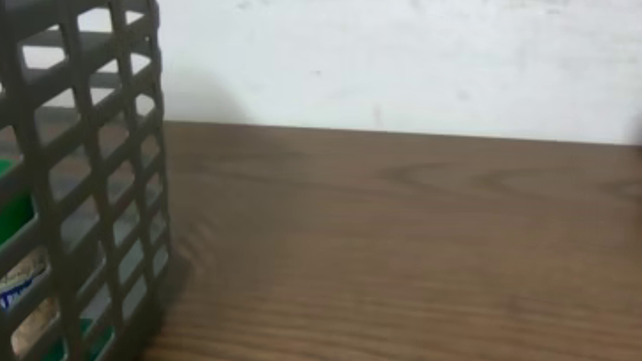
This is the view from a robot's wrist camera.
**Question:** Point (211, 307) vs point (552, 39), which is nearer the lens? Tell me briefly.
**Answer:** Point (211, 307), it seems.

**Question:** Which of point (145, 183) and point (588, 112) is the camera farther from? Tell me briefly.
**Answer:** That would be point (588, 112).

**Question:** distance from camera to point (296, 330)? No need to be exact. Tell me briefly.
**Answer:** Estimated at 35 centimeters.

